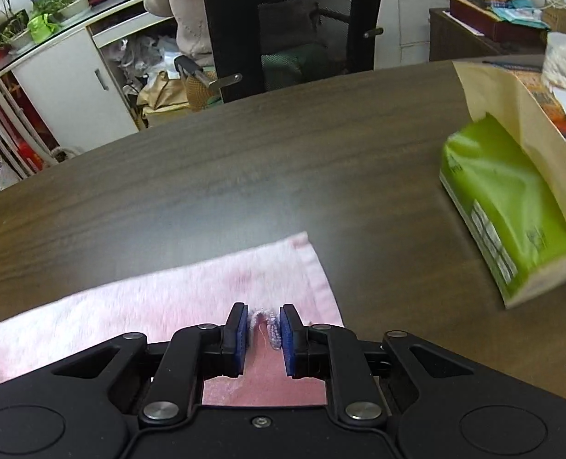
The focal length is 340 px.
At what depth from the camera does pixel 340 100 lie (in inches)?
15.84

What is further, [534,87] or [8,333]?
[534,87]

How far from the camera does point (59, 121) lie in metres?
1.27

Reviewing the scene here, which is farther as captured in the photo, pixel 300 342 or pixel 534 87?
pixel 534 87

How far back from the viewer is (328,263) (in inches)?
10.58

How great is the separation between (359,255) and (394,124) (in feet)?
0.59

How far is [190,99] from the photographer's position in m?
0.92

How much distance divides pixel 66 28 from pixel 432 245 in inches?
58.64

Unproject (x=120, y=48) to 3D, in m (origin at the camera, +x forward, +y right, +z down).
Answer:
(1.161, -0.655, -0.747)

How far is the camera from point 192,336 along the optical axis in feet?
0.29

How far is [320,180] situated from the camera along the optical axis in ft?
1.06

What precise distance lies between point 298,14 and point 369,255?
68.0 centimetres

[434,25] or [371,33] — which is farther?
[434,25]

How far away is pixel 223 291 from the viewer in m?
0.26

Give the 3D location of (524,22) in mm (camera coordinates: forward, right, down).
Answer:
(738, 775, -648)

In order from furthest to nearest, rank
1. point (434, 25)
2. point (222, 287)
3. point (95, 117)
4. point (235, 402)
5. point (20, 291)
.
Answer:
1. point (95, 117)
2. point (434, 25)
3. point (20, 291)
4. point (222, 287)
5. point (235, 402)

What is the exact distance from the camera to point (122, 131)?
4.625ft

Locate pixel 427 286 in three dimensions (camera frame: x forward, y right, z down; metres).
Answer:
(0.243, 0.109, 0.042)

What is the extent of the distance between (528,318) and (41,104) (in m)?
1.71

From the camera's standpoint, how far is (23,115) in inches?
44.01

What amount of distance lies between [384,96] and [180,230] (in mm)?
291

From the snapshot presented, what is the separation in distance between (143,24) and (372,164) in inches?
48.59

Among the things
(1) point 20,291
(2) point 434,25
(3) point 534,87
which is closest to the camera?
(1) point 20,291
